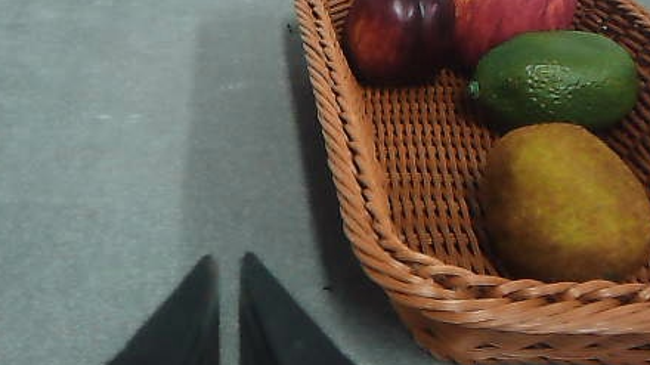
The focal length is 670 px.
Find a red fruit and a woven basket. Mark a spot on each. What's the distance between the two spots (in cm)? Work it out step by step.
Red fruit: pixel (401, 16), depth ≈ 36.5 cm
Woven basket: pixel (406, 148), depth ≈ 34.4 cm
Offset in the image plane ≈ 7.1 cm
Depth offset = 36.5 − 34.4 = 2.1 cm
Straight-line distance = √(offset in the image plane² + depth offset²) = √(7.1² + 2.1²) = 7.4 cm
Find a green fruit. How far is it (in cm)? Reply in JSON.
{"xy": [545, 76], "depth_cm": 32.8}
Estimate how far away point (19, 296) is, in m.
0.265
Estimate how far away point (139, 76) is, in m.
0.413
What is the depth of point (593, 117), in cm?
33.1
